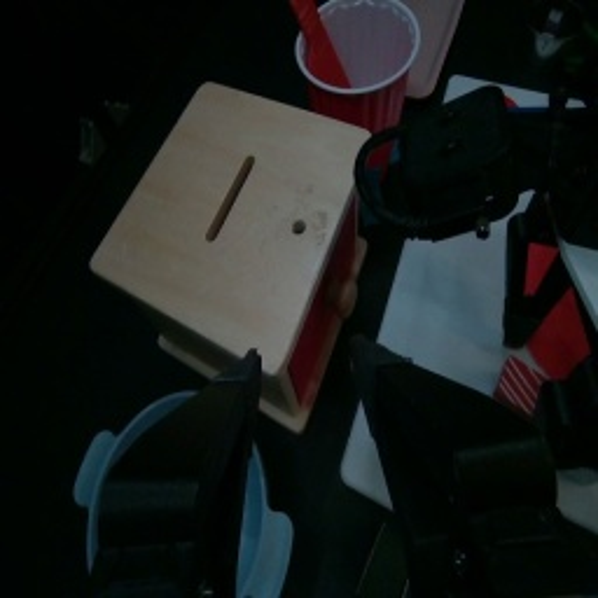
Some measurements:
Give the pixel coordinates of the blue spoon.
I can't find the blue spoon in this picture.

Find the wooden box. Give the pixel, then the depth in millimetres.
(x=234, y=223), 246 millimeters

Give the pixel coordinates of a blue bowl.
(x=94, y=470)

